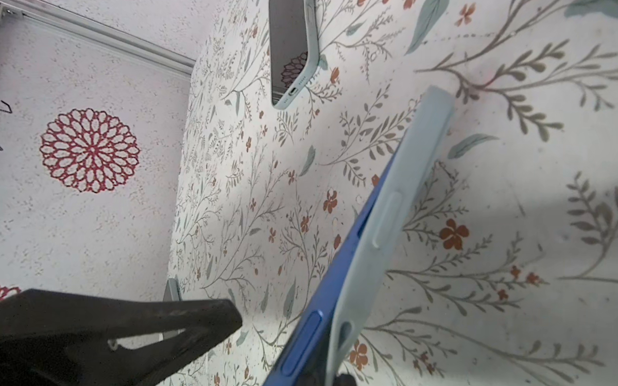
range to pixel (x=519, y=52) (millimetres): 141
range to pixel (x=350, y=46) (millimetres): 255
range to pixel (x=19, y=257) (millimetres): 651
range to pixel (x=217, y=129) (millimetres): 549
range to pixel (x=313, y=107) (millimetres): 291
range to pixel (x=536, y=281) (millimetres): 121
